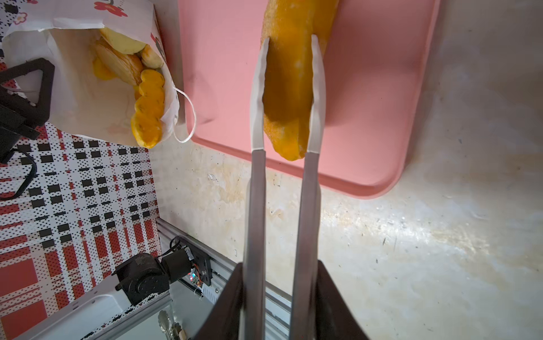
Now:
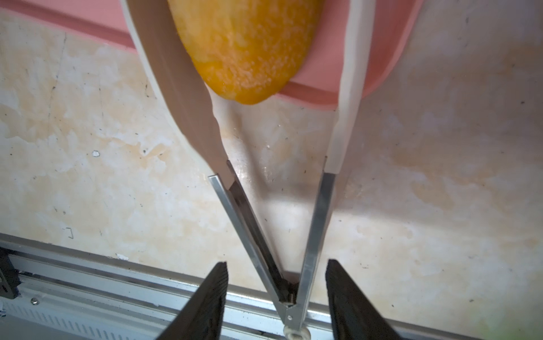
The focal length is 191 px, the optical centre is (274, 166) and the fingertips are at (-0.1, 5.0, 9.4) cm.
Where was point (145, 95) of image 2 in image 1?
[273, 184]
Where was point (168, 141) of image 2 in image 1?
[283, 207]
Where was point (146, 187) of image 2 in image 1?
[271, 231]
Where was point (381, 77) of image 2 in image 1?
[384, 190]
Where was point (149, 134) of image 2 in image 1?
[274, 203]
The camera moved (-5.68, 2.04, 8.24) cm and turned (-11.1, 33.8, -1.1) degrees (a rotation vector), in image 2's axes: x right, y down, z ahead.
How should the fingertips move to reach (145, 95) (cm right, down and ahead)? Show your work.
Match in image 1: (273, 184)
Lens distortion: small, but non-square pixels can throw off triangulation
Depth by eye ≈ 13.3 cm
Right of the camera ≈ -9.1 cm
Down from the camera ≈ -4.6 cm
From the fingertips = (right, down, depth) - fingertips = (-9.1, -4.6, 13.3) - (-0.1, 5.0, 9.4) = (-9.0, -9.6, 3.9) cm
Would closing now pinch that exact spot? no
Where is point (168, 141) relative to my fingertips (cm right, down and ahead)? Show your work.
Match in image 1: (283, 207)
Lens distortion: small, but non-square pixels can throw off triangulation
Depth by eye ≈ 14.1 cm
Right of the camera ≈ -7.9 cm
Down from the camera ≈ -1.7 cm
From the fingertips = (right, down, depth) - fingertips = (-7.9, -1.7, 14.1) - (-0.1, 5.0, 9.4) = (-7.8, -6.7, 4.7) cm
Would closing now pinch that exact spot? no
